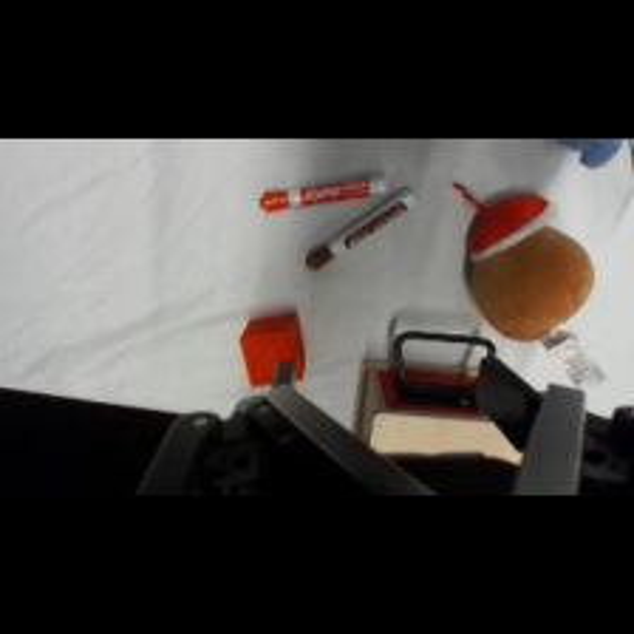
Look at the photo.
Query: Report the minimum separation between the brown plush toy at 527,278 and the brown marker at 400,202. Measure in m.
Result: 0.042
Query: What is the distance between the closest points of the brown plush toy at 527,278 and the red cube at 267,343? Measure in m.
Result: 0.176
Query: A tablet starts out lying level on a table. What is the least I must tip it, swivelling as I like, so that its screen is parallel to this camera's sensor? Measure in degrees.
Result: 20
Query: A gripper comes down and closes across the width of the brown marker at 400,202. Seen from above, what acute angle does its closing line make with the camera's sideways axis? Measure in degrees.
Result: 54
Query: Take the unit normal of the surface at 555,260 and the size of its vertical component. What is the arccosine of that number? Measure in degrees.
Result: 31
